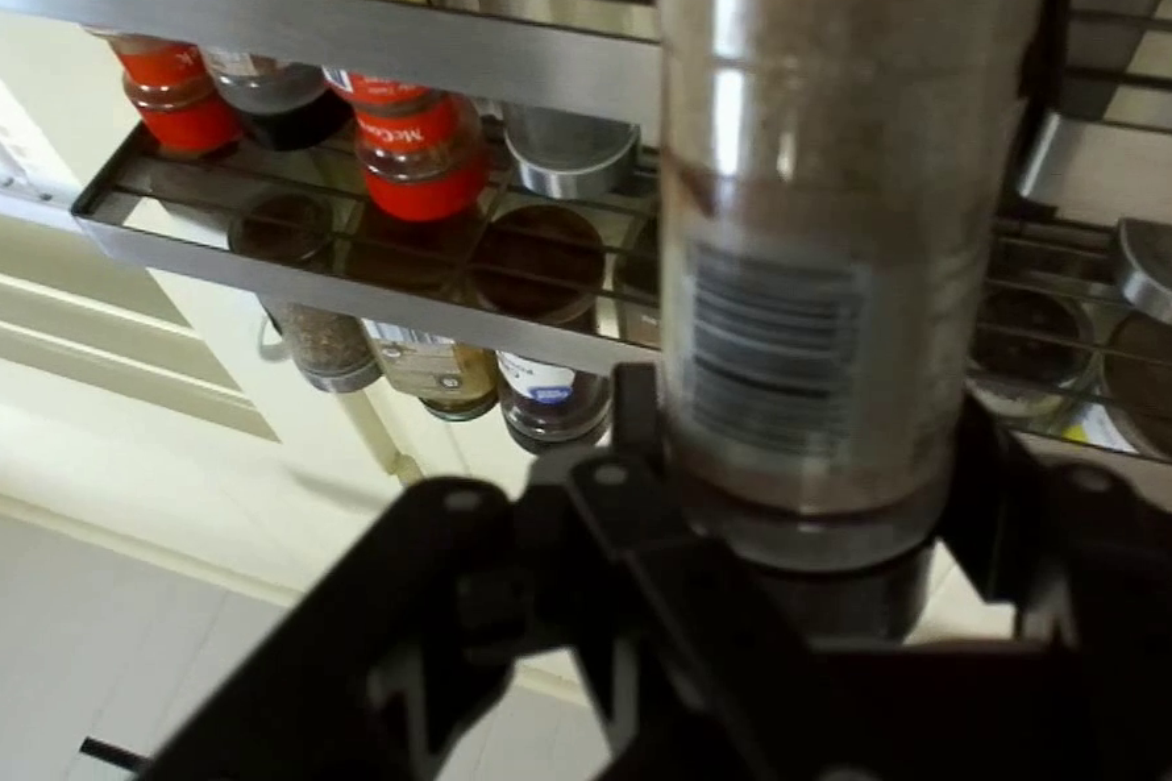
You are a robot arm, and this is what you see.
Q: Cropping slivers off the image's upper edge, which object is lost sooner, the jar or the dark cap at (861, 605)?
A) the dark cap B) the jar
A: B
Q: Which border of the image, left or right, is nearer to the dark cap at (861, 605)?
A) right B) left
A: A
